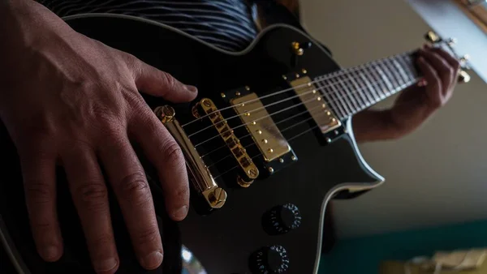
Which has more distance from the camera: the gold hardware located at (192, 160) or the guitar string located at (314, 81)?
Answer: The guitar string
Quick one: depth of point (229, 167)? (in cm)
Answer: 67.4 centimetres
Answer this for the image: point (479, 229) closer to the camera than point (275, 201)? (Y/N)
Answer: N
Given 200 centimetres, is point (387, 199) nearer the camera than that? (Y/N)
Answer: Y
